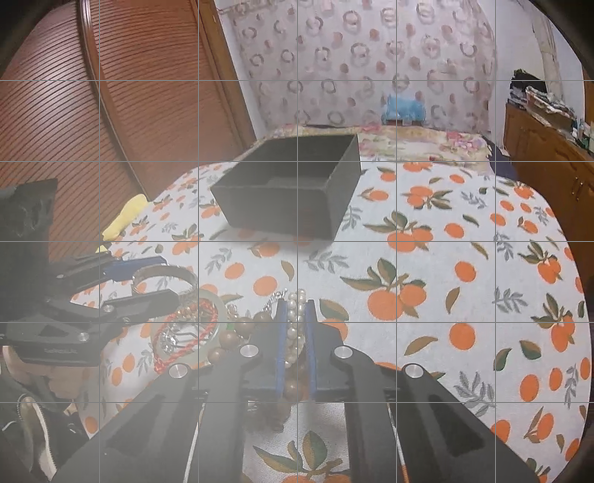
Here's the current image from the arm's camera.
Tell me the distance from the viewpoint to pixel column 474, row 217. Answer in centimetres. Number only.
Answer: 18.3
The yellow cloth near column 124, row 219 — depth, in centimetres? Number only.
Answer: 56.5
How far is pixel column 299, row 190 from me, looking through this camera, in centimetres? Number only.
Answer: 17.8
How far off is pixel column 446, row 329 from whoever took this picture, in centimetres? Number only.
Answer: 12.5
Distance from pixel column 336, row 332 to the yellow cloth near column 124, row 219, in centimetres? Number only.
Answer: 74.0
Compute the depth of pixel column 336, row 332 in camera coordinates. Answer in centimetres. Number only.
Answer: 9.6
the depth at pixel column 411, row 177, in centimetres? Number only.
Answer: 25.0
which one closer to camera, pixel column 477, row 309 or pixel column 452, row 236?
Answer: pixel column 477, row 309
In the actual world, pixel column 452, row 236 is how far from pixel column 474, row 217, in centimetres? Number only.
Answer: 4.7
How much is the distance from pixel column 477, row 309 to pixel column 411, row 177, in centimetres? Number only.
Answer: 18.3
